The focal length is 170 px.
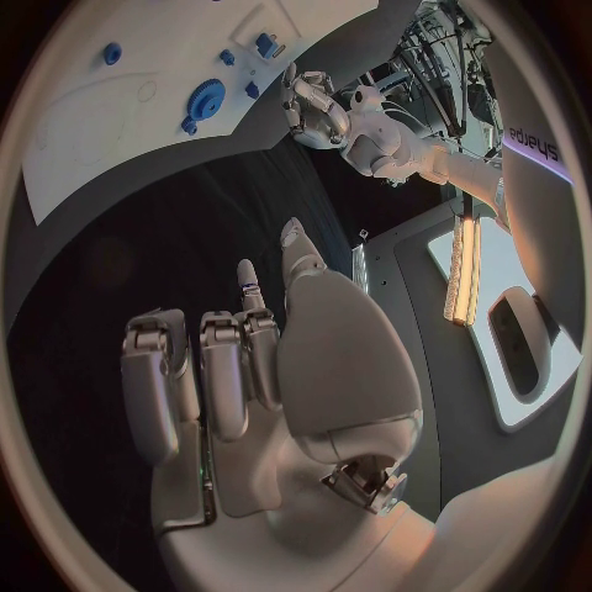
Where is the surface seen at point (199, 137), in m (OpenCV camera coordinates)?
(-0.174, -0.238, 0.230)

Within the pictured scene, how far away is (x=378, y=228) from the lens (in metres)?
2.397

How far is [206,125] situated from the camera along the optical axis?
0.707ft

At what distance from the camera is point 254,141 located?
0.461m

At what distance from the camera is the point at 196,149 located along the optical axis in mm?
266

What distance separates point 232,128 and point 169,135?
0.175m

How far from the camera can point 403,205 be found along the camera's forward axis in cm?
214.2

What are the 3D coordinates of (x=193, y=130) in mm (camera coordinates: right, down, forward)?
(-150, -202, 178)

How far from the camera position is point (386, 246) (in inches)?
84.40

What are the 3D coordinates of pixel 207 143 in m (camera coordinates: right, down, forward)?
(-0.185, -0.269, 0.281)

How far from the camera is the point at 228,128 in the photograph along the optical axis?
0.923 feet

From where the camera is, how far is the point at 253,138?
439mm

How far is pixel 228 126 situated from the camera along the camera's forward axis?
0.272 metres
